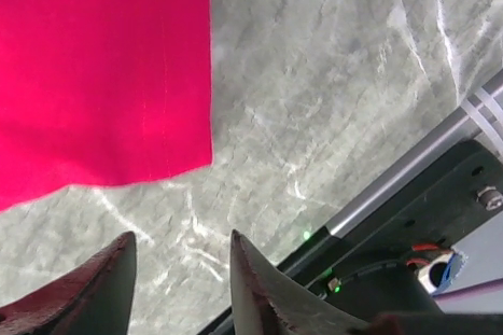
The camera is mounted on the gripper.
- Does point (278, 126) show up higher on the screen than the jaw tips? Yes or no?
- yes
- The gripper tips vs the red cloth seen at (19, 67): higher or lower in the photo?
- lower
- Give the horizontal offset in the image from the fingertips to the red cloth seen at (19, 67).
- left by 0.047m
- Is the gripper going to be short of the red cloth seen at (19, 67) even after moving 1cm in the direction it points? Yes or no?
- yes
